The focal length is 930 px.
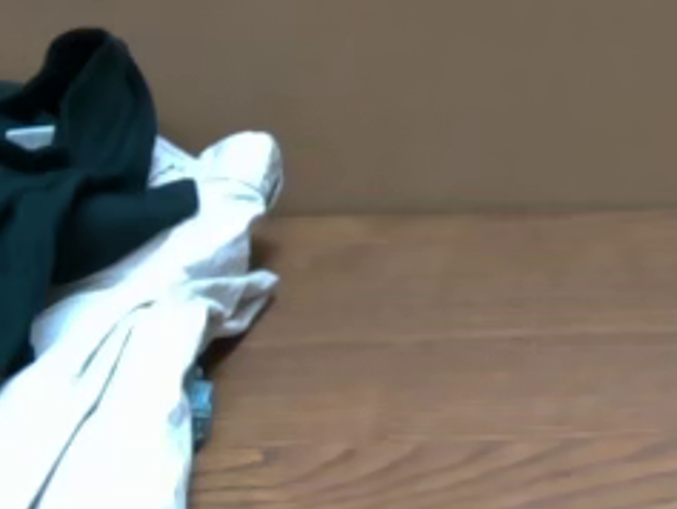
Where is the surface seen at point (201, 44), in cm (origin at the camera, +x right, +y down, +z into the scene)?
(-7.8, -12.3, 58.0)

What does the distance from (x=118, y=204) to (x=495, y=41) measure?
0.823 ft

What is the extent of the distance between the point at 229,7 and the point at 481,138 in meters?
0.17

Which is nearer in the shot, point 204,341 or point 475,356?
point 204,341

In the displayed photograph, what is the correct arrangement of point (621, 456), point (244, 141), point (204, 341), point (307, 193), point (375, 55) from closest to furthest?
point (621, 456), point (204, 341), point (244, 141), point (375, 55), point (307, 193)

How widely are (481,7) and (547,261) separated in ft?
0.51

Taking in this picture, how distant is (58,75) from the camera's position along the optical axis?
1.598 ft

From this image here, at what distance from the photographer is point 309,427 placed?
41.8cm

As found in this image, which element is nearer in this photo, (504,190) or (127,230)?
(127,230)

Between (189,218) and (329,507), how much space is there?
0.578ft

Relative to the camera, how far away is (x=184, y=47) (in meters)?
0.58

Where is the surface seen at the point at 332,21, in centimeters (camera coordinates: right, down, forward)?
(-0.1, -13.6, 56.4)

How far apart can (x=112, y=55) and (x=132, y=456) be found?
231mm

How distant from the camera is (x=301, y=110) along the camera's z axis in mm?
593

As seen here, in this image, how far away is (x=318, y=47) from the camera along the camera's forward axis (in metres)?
0.57

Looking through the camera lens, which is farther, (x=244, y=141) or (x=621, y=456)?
(x=244, y=141)

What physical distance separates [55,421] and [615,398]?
23.8 centimetres

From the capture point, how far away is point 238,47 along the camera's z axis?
22.75 inches

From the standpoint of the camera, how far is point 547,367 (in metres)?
0.44

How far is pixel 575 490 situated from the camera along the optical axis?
0.36 meters

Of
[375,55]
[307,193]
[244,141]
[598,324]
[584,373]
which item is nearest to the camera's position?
[584,373]

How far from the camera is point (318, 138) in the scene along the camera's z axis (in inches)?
23.72

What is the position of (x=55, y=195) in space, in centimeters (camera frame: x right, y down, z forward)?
(-11.2, -2.3, 40.0)
